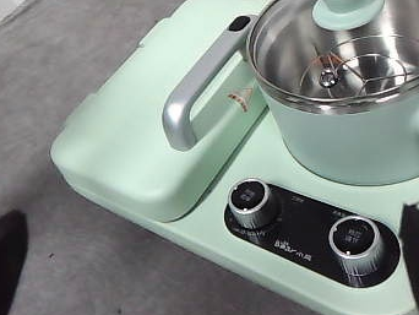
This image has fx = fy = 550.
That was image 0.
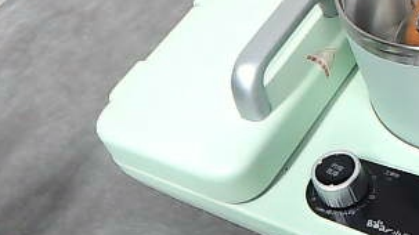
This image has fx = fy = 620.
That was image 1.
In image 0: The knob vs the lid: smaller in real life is the knob.
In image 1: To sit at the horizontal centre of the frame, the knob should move left.
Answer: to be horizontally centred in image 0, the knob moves left.
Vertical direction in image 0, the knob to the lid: up.
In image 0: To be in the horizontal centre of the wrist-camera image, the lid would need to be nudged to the left.
